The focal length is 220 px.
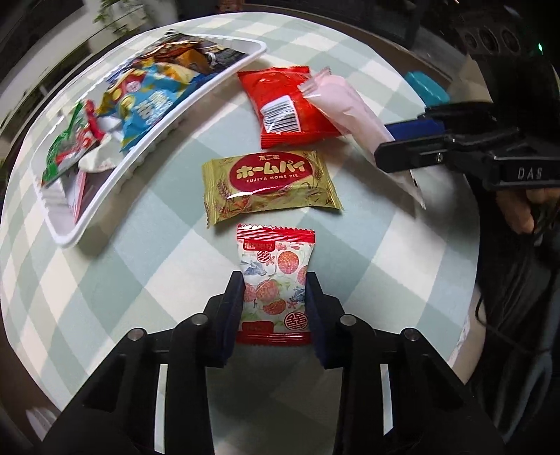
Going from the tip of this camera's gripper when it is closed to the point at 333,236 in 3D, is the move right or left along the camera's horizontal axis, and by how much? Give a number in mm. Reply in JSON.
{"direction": "right", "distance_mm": 37}

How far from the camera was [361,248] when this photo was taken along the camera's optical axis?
126 mm

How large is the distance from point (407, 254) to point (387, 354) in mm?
82

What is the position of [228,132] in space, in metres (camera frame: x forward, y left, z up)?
(0.154, 0.035, 0.071)

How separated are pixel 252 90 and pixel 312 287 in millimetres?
160

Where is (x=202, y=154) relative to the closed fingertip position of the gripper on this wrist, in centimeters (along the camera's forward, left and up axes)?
(1.7, 5.2, 8.6)

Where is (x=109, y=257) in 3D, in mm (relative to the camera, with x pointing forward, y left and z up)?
(121, 118, -24)

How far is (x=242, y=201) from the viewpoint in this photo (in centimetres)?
12.4

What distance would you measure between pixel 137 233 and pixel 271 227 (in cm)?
9.2

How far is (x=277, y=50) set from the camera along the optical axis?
0.668 feet

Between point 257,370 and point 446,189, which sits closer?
point 257,370

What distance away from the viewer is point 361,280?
11.9 cm

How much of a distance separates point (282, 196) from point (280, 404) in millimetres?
126

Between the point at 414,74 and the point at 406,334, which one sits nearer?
the point at 406,334

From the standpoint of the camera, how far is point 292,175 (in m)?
0.127

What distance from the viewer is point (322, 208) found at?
0.441ft

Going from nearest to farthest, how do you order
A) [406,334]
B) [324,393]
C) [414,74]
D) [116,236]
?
[406,334] → [324,393] → [116,236] → [414,74]

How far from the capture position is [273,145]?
14.6 cm

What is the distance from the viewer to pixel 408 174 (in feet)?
0.383

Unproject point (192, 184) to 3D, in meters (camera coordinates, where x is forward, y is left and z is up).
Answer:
(0.140, 0.056, 0.027)

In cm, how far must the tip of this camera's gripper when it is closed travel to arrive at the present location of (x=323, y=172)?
7.5

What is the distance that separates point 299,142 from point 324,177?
3.4 cm

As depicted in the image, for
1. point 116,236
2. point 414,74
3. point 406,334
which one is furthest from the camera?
point 414,74

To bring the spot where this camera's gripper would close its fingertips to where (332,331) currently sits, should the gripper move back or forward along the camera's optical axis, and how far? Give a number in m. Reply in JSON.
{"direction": "back", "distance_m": 0.056}

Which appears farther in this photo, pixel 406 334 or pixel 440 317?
pixel 440 317

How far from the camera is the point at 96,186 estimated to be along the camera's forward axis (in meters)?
0.113

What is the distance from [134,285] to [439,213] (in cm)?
22.9
